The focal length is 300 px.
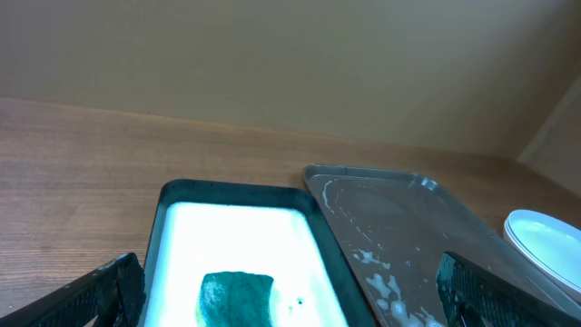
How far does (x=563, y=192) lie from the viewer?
0.778 m

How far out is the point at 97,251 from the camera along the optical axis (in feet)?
0.916

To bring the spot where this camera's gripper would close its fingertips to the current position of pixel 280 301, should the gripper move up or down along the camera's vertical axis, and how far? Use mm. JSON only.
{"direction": "down", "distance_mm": 94}

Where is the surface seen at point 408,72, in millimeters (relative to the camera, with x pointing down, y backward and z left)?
(-208, -664, -264)

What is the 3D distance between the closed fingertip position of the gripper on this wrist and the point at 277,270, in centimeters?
22.3

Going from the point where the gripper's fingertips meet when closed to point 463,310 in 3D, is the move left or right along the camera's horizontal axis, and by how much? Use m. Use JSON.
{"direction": "right", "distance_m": 0.049}

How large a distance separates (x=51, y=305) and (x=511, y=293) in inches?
4.01

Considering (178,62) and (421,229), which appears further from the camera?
(178,62)

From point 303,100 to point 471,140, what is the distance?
1.754ft

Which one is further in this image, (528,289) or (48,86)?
(48,86)

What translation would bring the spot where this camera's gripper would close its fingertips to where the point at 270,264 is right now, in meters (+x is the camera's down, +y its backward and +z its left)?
(0.072, -0.213, 0.020)

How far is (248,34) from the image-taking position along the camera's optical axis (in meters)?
0.535

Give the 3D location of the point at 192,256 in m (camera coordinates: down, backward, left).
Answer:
(0.092, -0.292, 0.099)

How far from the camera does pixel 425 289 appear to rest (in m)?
0.344

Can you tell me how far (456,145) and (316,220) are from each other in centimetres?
63.8

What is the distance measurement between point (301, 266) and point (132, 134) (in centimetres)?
35.6

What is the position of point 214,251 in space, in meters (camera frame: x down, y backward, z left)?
(0.090, -0.305, 0.080)

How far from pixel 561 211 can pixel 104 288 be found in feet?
2.883

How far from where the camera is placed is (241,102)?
1.970 feet

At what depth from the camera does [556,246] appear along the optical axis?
497mm

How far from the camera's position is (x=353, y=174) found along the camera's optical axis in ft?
1.776

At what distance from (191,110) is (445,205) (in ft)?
1.692

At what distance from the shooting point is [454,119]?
77.7cm

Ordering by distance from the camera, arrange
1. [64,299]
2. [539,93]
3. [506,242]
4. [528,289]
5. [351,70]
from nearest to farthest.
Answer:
[64,299] < [528,289] < [506,242] < [351,70] < [539,93]

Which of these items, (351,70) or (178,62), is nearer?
(178,62)

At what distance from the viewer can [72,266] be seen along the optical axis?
260 millimetres

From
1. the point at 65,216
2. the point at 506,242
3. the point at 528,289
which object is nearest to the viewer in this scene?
the point at 65,216
